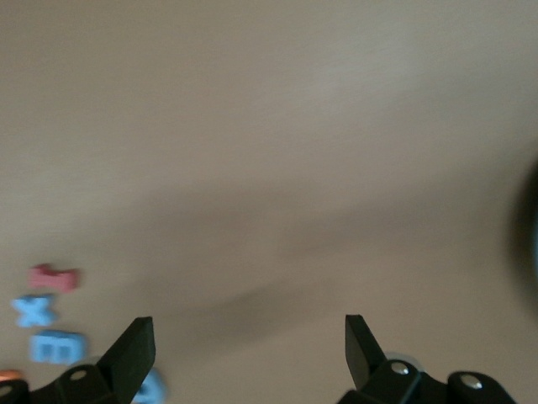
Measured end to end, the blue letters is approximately 1.7 inches.
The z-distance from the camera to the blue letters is 10.2 inches.
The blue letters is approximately 1.0 inches in width.
